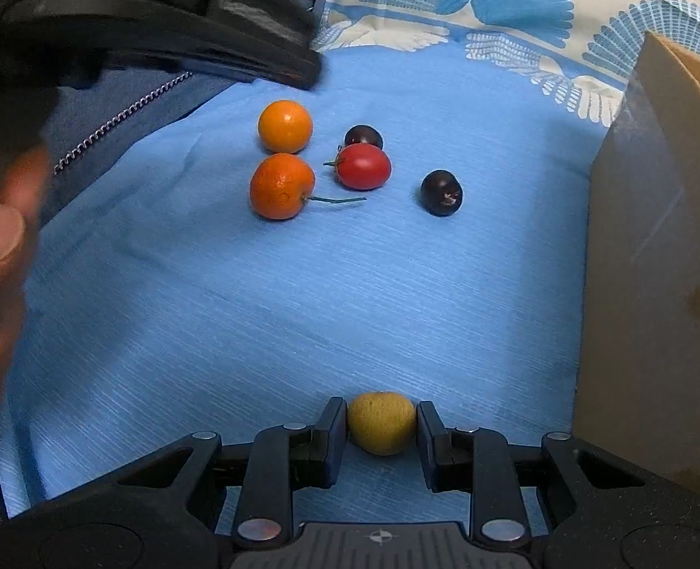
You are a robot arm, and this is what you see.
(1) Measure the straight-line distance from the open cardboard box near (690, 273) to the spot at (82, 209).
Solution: 33.2 centimeters
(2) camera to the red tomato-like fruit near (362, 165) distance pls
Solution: 24.8 centimeters
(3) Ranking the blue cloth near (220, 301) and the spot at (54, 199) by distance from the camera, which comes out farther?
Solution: The spot at (54, 199)
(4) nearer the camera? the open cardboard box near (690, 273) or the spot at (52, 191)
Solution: The open cardboard box near (690, 273)
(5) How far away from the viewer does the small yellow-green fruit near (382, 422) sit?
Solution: 13.0 centimeters
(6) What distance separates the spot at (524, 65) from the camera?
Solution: 42.2 centimeters
